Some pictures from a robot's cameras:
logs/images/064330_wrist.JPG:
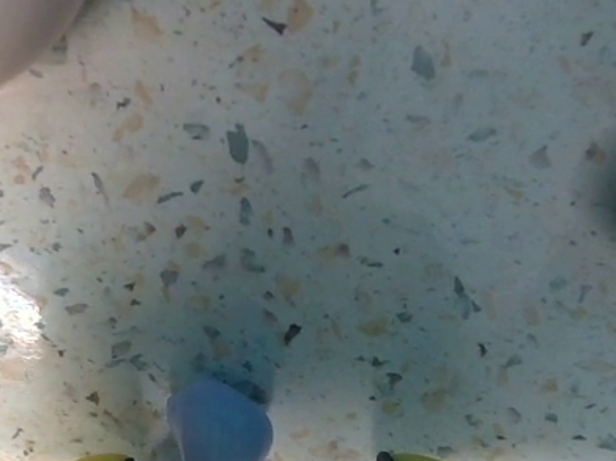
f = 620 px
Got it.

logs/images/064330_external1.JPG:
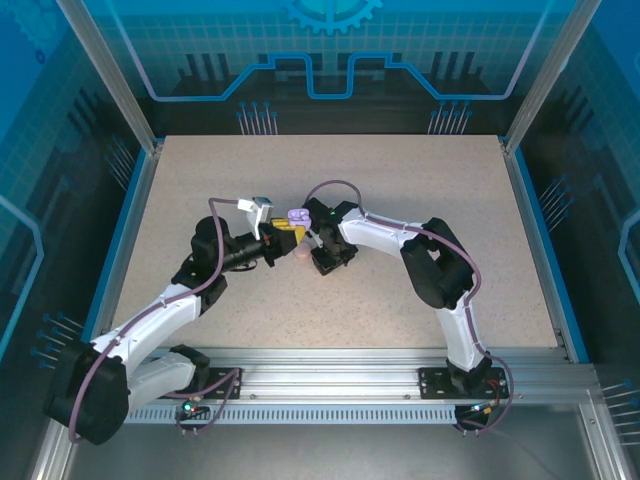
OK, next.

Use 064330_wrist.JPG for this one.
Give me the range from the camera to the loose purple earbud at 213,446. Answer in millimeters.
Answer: 88 mm.
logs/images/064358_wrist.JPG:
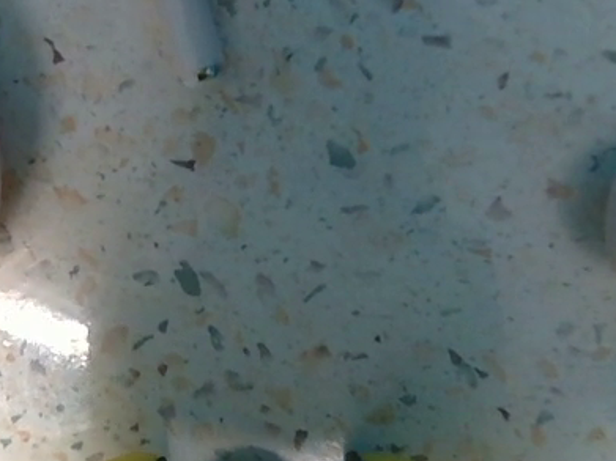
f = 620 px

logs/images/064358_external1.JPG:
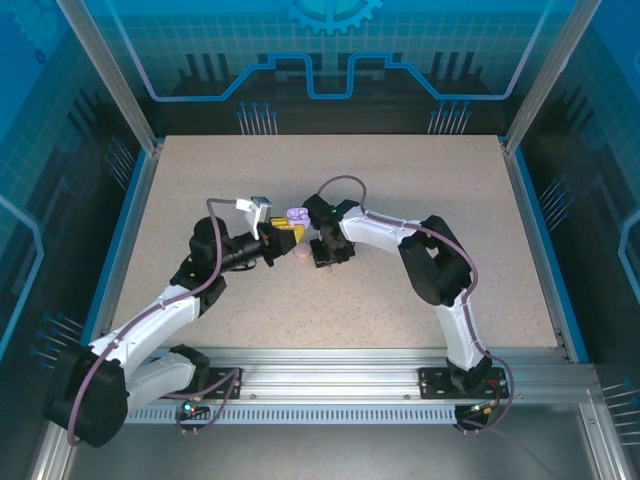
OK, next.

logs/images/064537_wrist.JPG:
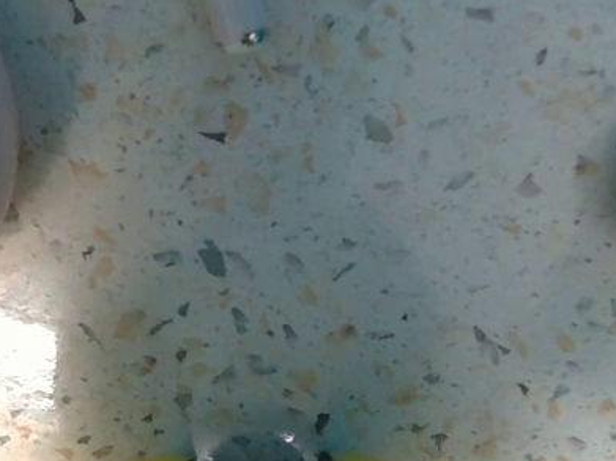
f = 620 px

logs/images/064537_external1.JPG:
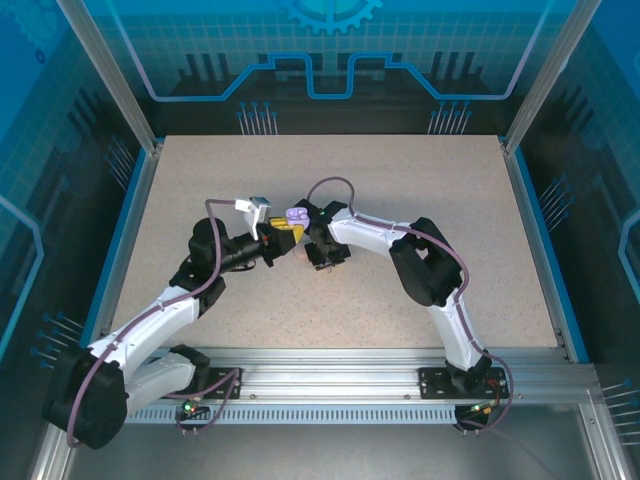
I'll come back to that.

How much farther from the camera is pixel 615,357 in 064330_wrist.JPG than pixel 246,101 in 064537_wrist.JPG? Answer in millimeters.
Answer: 24 mm.
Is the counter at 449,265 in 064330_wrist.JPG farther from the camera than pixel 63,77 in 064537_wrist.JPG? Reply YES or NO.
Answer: YES.
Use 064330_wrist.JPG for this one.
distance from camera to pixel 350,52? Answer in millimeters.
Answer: 82 mm.
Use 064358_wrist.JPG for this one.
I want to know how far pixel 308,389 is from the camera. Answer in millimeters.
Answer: 89 mm.
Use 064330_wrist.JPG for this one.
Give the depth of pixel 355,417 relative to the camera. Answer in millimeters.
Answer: 98 mm.
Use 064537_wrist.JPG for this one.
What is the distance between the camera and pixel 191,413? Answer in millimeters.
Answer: 87 mm.
